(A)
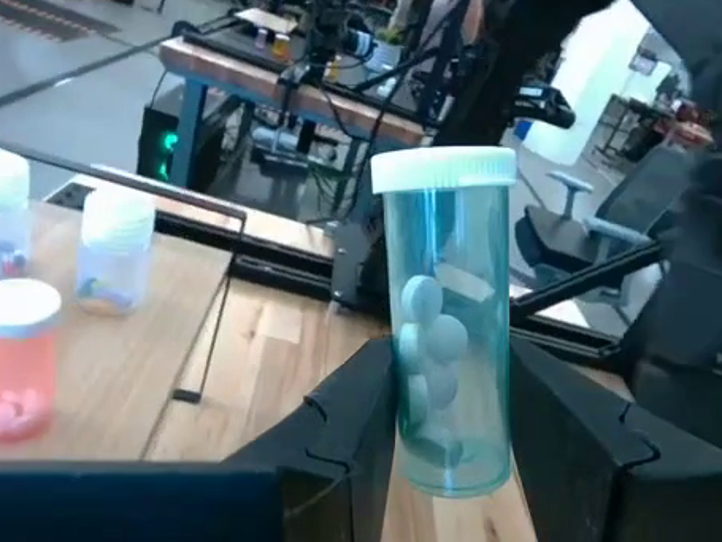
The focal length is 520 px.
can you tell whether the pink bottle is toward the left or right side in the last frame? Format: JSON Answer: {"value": "left"}
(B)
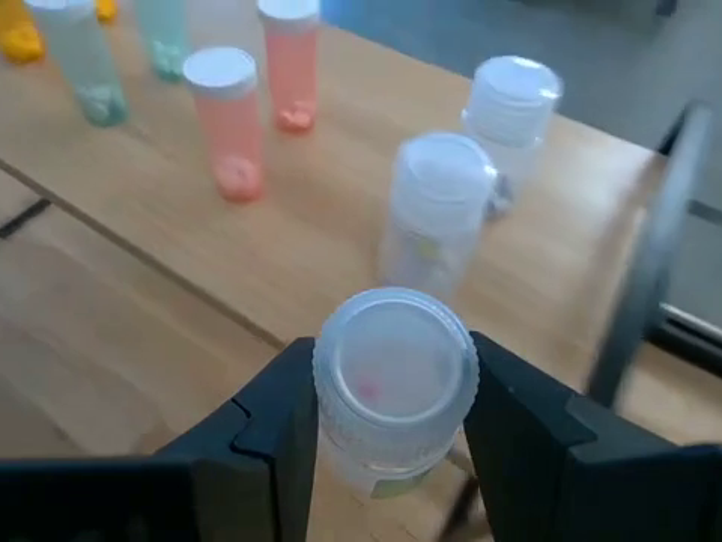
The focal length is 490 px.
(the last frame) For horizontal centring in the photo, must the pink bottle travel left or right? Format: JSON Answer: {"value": "right"}
